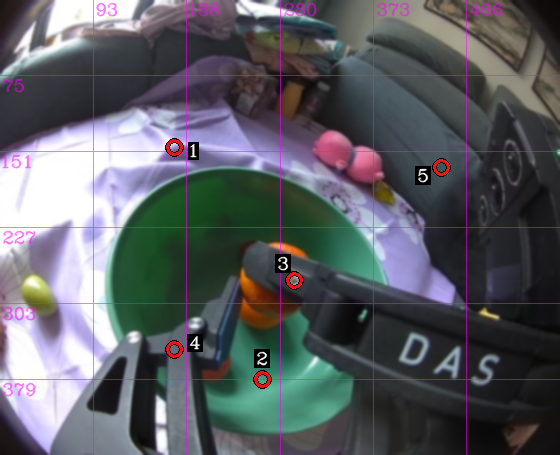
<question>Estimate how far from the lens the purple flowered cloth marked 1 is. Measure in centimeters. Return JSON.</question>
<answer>{"answer_cm": 26.1}</answer>
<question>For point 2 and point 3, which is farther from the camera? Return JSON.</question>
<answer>{"answer": "point 2"}</answer>
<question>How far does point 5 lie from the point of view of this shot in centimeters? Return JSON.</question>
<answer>{"answer_cm": 47.0}</answer>
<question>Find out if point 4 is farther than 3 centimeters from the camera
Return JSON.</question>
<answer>{"answer": true}</answer>
